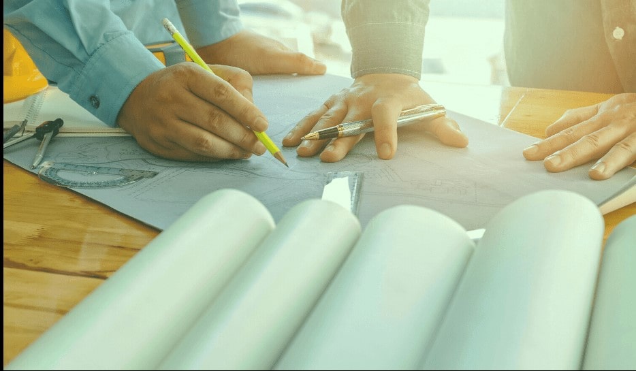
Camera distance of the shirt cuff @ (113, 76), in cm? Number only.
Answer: 71.5
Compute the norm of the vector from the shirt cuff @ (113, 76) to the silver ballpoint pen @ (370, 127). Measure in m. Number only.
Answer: 0.226
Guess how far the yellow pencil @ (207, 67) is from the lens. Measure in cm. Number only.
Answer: 71.7
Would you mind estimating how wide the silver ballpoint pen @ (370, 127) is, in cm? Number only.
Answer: 0.9
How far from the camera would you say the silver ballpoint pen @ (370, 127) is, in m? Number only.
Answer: 0.696
